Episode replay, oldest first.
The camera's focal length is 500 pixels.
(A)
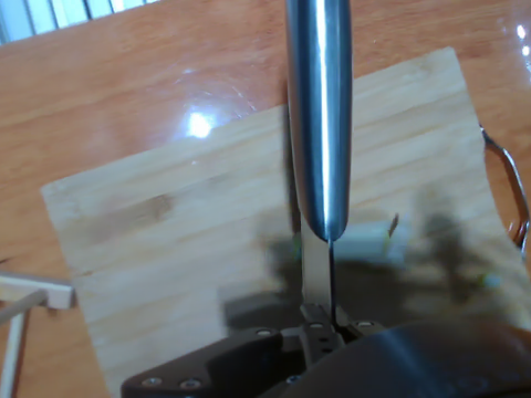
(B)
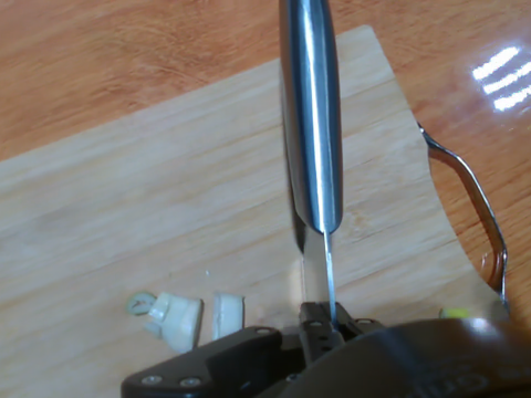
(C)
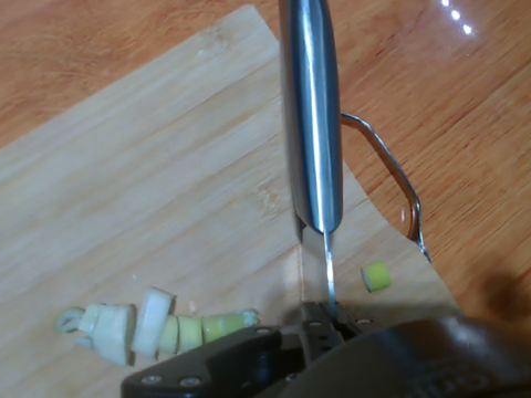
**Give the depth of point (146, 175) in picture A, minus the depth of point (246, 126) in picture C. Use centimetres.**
9.9 centimeters.

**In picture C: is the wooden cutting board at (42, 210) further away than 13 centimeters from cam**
Yes.

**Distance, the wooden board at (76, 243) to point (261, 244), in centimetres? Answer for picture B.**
9.9 centimeters.

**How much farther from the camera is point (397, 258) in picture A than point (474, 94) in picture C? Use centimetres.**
7.2 centimeters.

